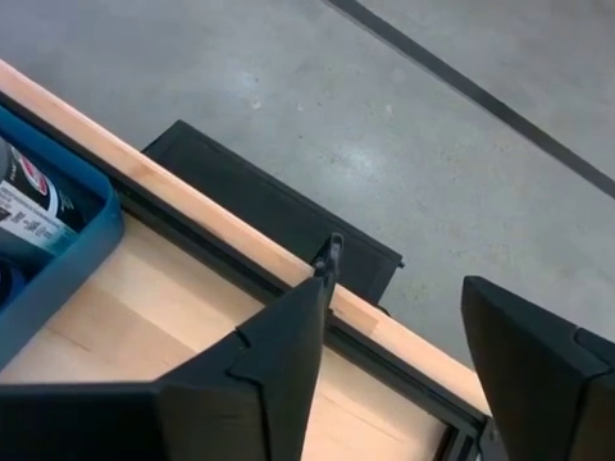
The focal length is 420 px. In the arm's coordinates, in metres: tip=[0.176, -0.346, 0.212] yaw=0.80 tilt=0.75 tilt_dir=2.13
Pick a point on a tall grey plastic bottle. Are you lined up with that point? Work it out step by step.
Tall grey plastic bottle: pixel (19, 219)
Where the gripper would land if it went straight down: (314, 356)
Offset right in the image ≈ -0.156 m
Offset up in the image ≈ 0.053 m
Image right, in the arm's axes = (cos(yaw), sin(yaw)) = (cos(0.80), sin(0.80)) = (0.697, 0.717)
Image up, in the arm's axes = (-sin(yaw), cos(yaw)) = (-0.717, 0.697)
Move = offset right × image right + offset up × image up = -0.156 × (0.697, 0.717) + 0.053 × (-0.717, 0.697) = (-0.147, -0.075) m
Target = tip + move = (0.176, -0.346) + (-0.147, -0.075) = (0.029, -0.421) m
Distance to move = √((-0.147)² + (-0.075)²) = 0.165 m
Lined up (within 0.02 m)? 0.165 ≥ 0.02, so no
